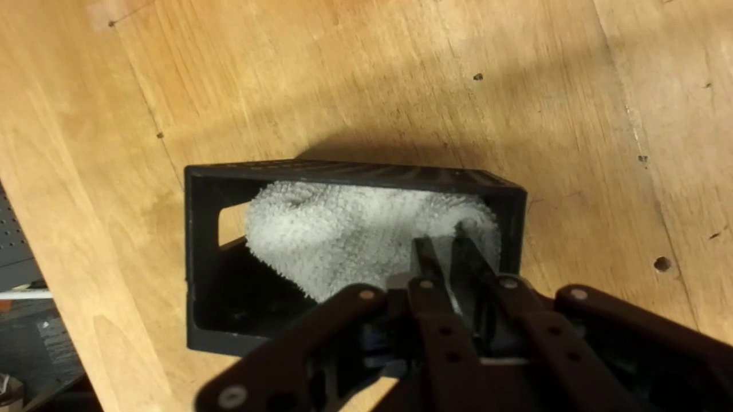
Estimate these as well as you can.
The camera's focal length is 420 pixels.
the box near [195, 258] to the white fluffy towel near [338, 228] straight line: 0.064 metres.
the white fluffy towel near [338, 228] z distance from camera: 0.180 metres.
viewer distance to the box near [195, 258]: 0.184 metres.
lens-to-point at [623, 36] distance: 0.255 metres.
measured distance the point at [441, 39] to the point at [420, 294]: 0.209 metres.
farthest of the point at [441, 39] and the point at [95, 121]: The point at [95, 121].
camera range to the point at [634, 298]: 0.276 metres.
